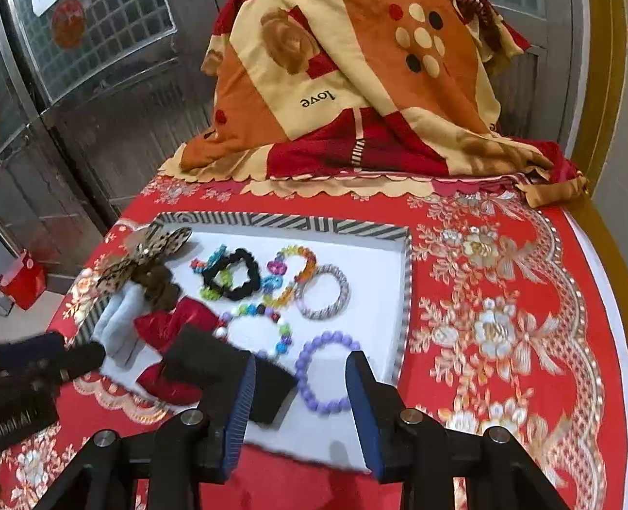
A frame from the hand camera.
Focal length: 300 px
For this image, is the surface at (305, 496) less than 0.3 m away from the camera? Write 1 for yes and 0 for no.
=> 1
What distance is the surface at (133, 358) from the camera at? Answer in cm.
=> Depth: 26.4 cm.
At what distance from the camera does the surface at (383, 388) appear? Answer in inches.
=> Estimated at 3.6 in.
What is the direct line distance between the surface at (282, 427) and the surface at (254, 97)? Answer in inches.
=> Around 19.9 in, point to point.
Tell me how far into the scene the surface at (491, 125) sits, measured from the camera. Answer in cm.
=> Its depth is about 47.1 cm.
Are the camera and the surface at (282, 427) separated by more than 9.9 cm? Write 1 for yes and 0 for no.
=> 1
